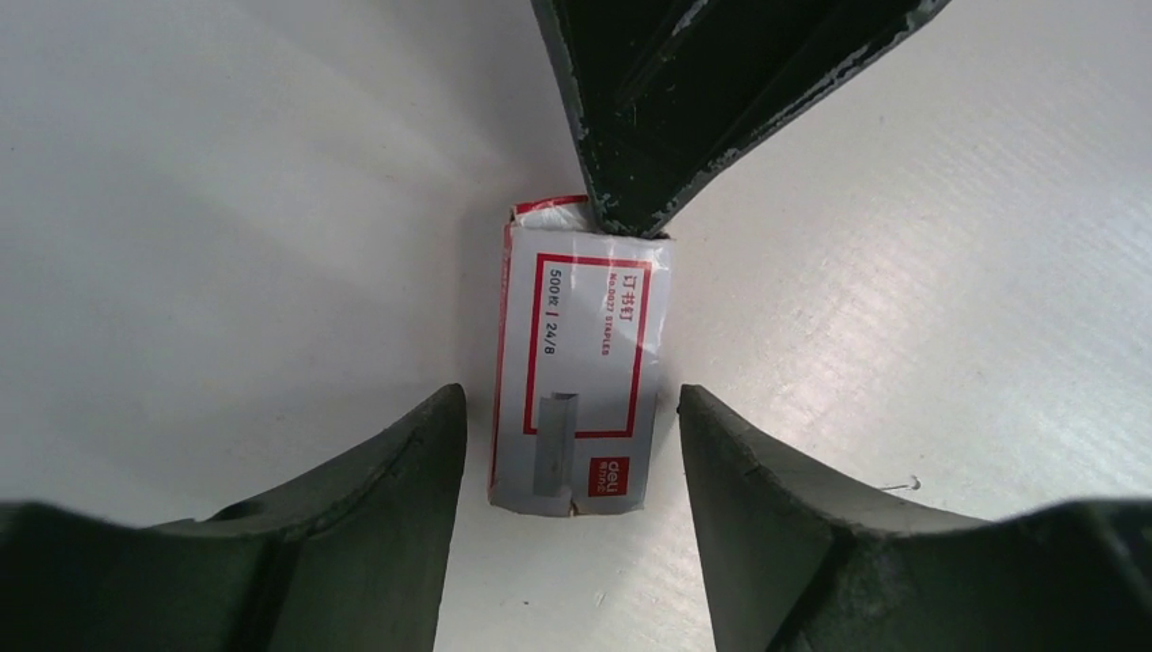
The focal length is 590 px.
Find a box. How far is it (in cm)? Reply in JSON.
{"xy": [586, 277], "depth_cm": 13.3}
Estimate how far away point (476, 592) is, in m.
0.157
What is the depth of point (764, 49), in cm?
9.7
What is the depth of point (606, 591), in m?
0.160
